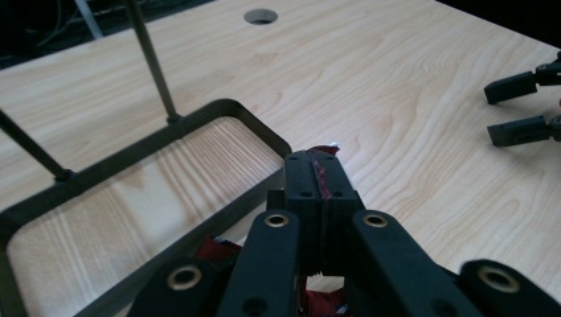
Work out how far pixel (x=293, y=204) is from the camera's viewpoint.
3.2 inches
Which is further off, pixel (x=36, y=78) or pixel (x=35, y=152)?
pixel (x=36, y=78)
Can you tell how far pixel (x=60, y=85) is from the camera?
12.5 inches
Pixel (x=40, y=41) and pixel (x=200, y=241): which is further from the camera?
pixel (x=40, y=41)
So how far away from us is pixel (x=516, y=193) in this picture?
9.4 inches
